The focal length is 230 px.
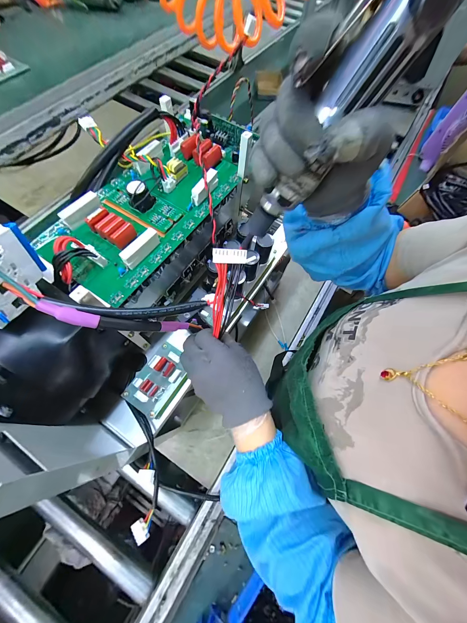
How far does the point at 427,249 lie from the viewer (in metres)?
0.246

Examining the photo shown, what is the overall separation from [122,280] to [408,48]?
0.276 meters

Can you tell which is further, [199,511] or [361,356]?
[199,511]

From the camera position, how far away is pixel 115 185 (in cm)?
31.2

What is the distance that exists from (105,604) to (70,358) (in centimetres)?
95.7

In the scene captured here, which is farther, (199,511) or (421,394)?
(199,511)

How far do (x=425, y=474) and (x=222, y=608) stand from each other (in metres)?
0.564

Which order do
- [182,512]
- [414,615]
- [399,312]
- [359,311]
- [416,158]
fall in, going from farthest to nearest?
[416,158]
[182,512]
[359,311]
[399,312]
[414,615]

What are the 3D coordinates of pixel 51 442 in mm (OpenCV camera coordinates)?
(-173, 125, 220)

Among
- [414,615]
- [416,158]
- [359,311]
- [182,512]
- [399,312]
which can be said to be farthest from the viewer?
[416,158]

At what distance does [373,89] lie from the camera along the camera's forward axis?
0.138 m

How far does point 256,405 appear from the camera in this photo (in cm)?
26.9

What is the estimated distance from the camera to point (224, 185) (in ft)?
1.058

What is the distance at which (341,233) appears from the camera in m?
0.240

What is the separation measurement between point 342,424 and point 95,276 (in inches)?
11.42

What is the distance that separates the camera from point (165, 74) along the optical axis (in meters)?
1.144

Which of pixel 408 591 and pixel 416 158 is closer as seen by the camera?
pixel 408 591

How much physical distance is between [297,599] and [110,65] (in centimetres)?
87.8

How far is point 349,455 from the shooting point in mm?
192

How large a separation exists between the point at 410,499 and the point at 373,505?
2.6cm

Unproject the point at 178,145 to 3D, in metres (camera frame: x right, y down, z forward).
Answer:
(-0.077, -0.232, 0.326)

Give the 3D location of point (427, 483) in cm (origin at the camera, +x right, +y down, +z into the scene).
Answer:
(12.5, 11.0, 15.0)

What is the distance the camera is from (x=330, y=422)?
0.213m
